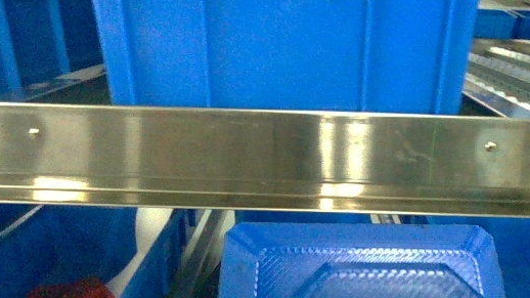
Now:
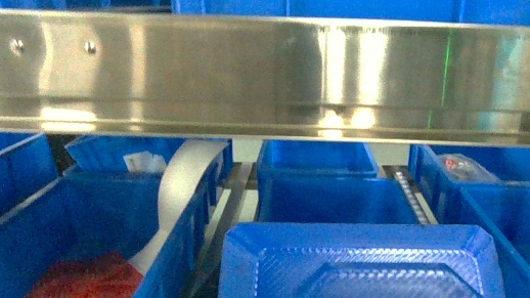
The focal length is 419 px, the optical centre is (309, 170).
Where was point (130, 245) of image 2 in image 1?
[110, 267]
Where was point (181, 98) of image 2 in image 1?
[116, 170]
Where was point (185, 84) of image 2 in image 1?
[119, 158]
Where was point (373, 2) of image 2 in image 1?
[287, 84]
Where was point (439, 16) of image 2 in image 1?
[348, 95]
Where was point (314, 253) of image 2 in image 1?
moved
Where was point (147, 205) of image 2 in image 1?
[126, 229]
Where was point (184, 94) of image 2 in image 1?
[118, 167]
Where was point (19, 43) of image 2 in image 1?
out of view
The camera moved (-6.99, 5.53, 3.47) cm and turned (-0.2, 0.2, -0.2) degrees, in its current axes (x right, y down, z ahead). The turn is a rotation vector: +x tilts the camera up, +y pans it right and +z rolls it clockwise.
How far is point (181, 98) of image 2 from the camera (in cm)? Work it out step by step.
In image 1: (116, 170)
Lens distortion: small
With the camera's turn undone = (116, 170) rotated by (0.2, -0.2, 0.2) degrees = (114, 168)
Disparity in y = 168 − 98 = 70 px
Pixels from centre = 168 − 170 = -2 px
Depth = (focal length × move down − pixels from centre × move ahead) / disparity = (419 × 5.53 − (-2) × 3.47) / 70 = (2317.07 − (-6.94)) / 70 = 2324.01 / 70 = 33.2 cm
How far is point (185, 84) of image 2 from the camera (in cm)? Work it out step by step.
In image 1: (119, 158)
Lens distortion: small
With the camera's turn undone = (119, 158) rotated by (0.2, -0.2, 0.2) degrees = (117, 156)
Disparity in y = 156 − 84 = 72 px
Pixels from centre = 156 − 170 = -14 px
Depth = (focal length × move down − pixels from centre × move ahead) / disparity = (419 × 5.53 − (-14) × 3.47) / 72 = (2317.07 − (-48.58)) / 72 = 2365.65 / 72 = 32.9 cm
